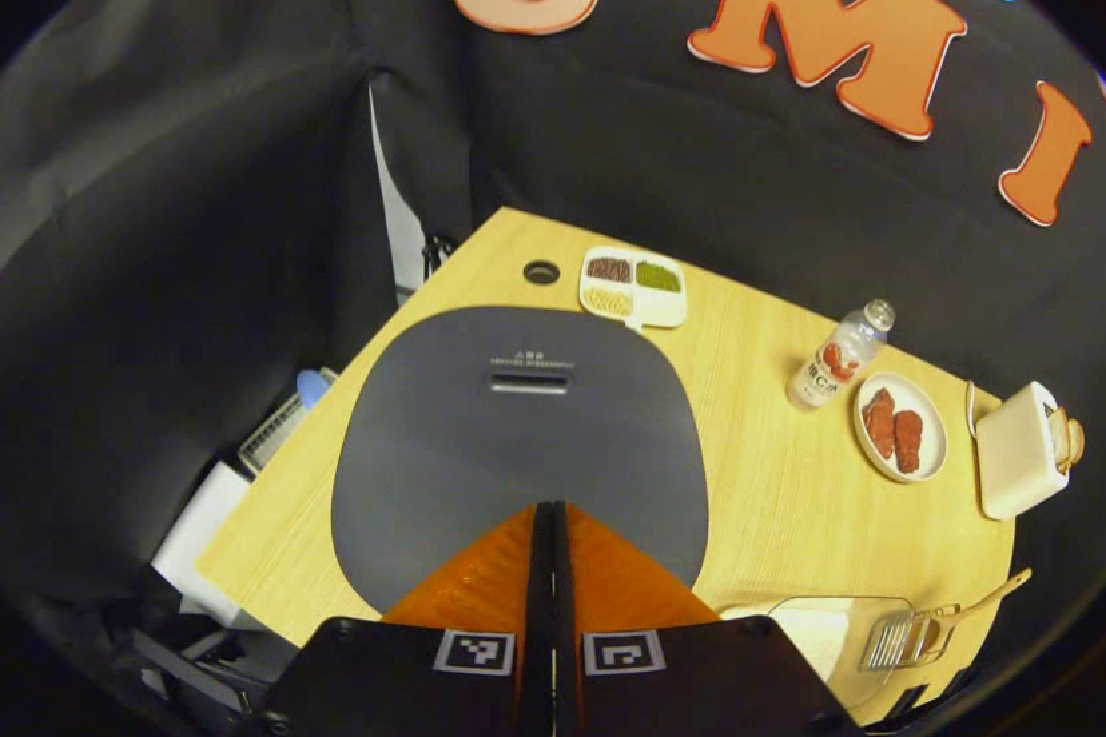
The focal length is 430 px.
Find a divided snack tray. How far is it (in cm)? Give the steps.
Pixel: (629, 281)
Opposite edges: (580, 278), (686, 300)
Size in the image = sqrt((686 - 580)^2 + (300 - 278)^2) = 108 px
Actual size: about 16.8 cm
Depth = focal length * actual size / size in the image = 430 * 16.8 / 108 = 66.9 cm
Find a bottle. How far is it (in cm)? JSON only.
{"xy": [843, 357], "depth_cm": 41.8}
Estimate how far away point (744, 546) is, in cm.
37.8
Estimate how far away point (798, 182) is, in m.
0.525
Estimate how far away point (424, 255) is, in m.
1.220
